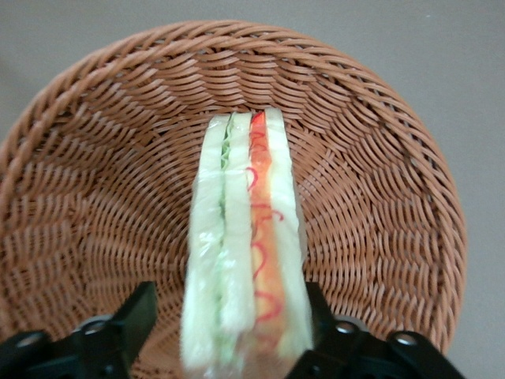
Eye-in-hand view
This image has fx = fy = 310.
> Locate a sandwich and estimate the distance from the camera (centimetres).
(245, 253), 13.1 centimetres
